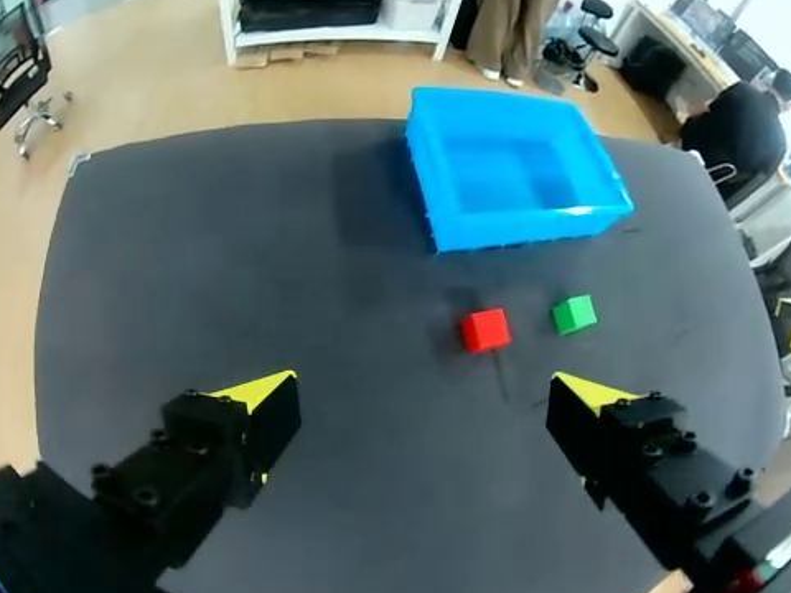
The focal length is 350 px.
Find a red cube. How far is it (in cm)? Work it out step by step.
Position in the image: (486, 330)
Edges: (462, 335), (509, 327)
Size in the image = √((509 − 462)² + (335 − 327)²) = 48 px
Actual size ≈ 4.1 cm
Depth = focal length × actual size / size in the image = 350 × 4.1 / 48 = 29.9 cm
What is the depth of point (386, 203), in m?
0.347
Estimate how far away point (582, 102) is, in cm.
183.9
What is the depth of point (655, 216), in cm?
45.1
